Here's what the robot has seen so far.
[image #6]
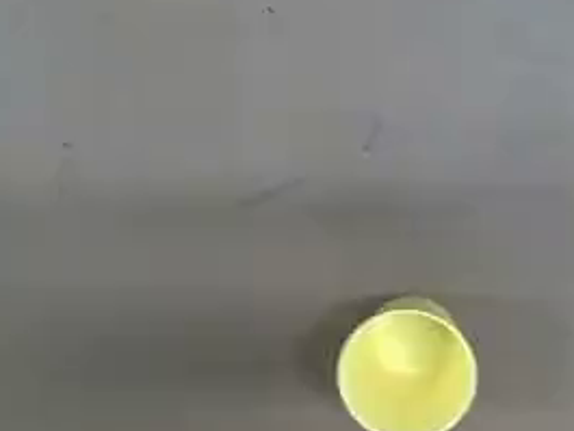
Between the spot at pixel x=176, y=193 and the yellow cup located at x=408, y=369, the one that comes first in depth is the yellow cup located at x=408, y=369.
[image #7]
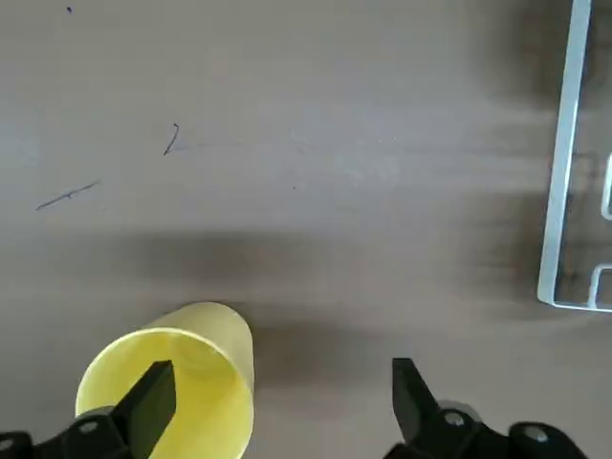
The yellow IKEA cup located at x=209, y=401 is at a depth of 21 centimetres.
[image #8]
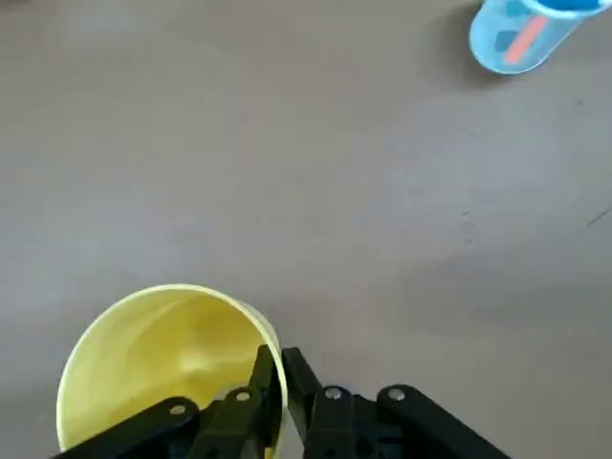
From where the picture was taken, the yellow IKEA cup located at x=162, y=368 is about 16 centimetres away.
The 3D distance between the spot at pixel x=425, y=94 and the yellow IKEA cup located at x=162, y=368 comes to 35 centimetres.
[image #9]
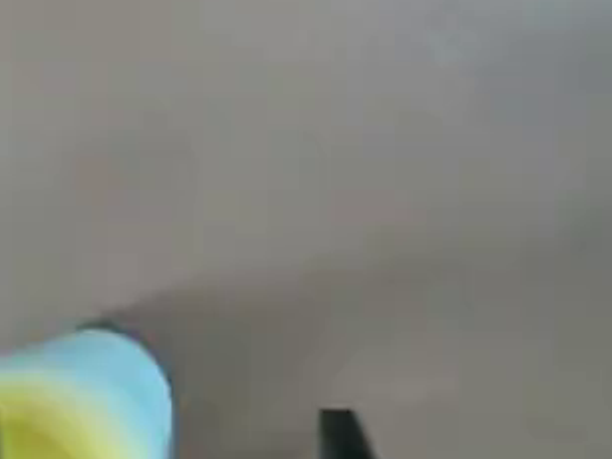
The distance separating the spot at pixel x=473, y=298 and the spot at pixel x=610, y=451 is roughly 7 centimetres.
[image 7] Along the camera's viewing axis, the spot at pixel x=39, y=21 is 22 centimetres out.
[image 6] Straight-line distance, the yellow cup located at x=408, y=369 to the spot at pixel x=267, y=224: 13 centimetres.
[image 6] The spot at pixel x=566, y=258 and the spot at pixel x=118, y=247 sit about 29 centimetres from each other.
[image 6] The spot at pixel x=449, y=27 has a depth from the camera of 51 centimetres.
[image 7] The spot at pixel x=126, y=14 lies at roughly 22 centimetres from the camera.
